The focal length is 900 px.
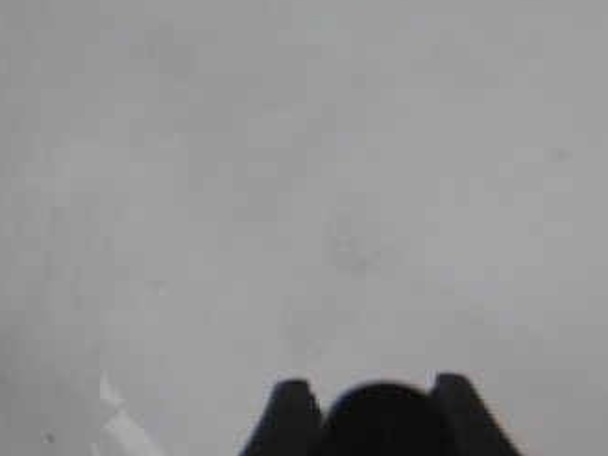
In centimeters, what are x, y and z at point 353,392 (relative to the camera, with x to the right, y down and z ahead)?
(0.5, 1.7, 9.1)

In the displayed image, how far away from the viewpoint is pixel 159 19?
0.283 metres

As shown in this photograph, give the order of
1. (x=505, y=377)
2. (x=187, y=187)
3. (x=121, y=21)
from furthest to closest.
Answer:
1. (x=121, y=21)
2. (x=187, y=187)
3. (x=505, y=377)

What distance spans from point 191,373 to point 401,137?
0.081 meters

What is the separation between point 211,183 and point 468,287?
0.258 ft

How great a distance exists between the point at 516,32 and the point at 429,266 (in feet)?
0.232

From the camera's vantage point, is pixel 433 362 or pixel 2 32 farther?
pixel 2 32

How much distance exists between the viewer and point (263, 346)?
22.7 cm

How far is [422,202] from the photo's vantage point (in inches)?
9.01

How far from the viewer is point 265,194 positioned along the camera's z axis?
24.5 cm

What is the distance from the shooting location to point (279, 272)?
0.234 metres

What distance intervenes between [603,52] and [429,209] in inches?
2.43

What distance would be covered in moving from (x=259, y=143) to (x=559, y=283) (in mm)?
92

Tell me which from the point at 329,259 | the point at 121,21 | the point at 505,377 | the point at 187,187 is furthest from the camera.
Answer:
the point at 121,21

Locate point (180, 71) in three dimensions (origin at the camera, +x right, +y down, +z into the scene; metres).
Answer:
(-0.037, -0.047, 0.272)

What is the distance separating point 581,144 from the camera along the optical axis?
0.221 metres

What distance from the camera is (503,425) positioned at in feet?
0.659

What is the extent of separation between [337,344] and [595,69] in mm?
97

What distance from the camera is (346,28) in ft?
0.850

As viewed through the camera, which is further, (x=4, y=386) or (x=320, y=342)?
(x=4, y=386)

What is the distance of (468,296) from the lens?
21.5 centimetres

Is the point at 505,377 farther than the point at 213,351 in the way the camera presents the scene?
No

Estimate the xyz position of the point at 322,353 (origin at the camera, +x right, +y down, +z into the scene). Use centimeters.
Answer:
(0.5, 3.1, 22.1)
